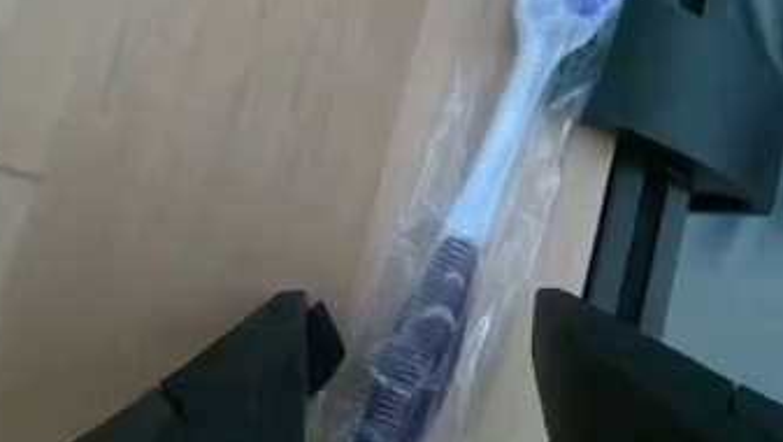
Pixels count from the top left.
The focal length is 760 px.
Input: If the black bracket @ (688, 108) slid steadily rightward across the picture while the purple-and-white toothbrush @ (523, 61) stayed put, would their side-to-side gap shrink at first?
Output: no
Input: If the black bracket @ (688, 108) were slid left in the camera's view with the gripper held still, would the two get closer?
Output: yes
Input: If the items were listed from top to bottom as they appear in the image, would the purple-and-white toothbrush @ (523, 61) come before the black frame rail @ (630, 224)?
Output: yes
